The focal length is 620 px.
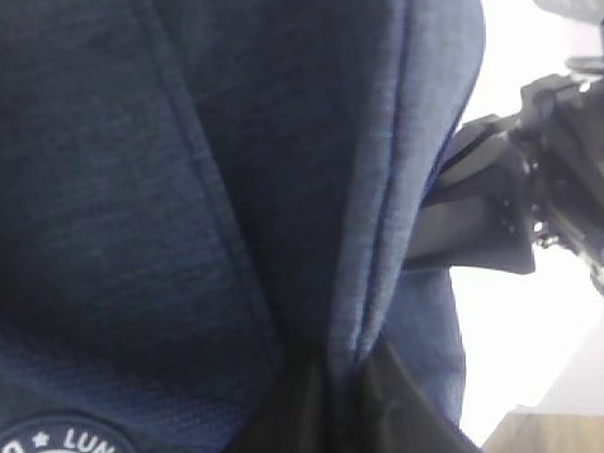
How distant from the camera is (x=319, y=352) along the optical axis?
10.8 centimetres

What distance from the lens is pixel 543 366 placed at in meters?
0.61

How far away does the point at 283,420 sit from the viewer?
0.285 ft

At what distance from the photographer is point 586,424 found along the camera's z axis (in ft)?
8.93

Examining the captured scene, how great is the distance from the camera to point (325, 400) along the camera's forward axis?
0.317ft

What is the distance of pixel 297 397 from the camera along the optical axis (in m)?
0.09

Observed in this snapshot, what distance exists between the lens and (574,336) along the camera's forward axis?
0.68 m

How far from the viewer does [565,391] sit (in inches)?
76.95
